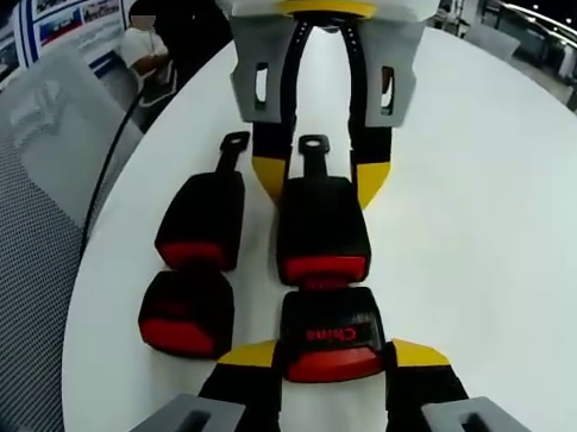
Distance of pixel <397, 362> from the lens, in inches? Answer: Maybe 3.1 inches.
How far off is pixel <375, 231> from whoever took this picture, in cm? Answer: It's roughly 17.6 centimeters from the lens.
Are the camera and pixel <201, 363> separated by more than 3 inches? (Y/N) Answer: Y
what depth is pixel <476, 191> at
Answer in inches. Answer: Pixel <476, 191> sits about 7.7 inches away.
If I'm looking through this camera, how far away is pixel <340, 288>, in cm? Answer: The depth is 13.1 centimeters.
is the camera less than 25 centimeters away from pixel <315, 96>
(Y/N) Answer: N
